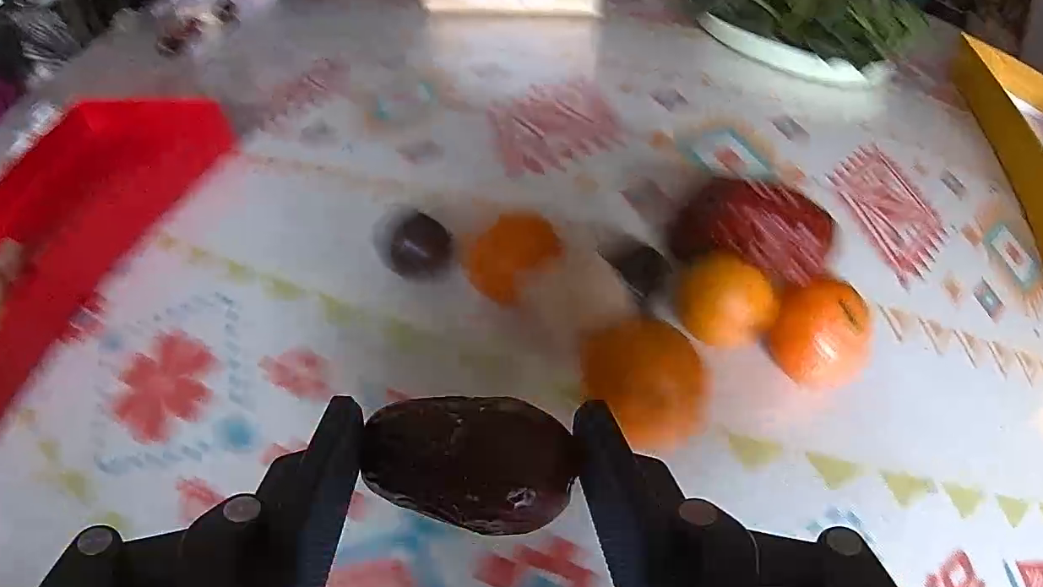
Which is nearer in depth, the dark plum @ <420, 241> or the dark brown oblong fruit @ <469, 466>?
Answer:
That would be the dark brown oblong fruit.
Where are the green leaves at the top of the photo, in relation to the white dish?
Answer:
In the white dish
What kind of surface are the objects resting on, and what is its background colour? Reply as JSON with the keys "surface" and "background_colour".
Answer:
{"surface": "table with a patterned covering", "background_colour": "white"}
Is the width of the dark plum @ <420, 241> above 1 centimeter? (Y/N)
Answer:
Y.
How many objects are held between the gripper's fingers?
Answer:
There is one object held between the gripper's fingers.
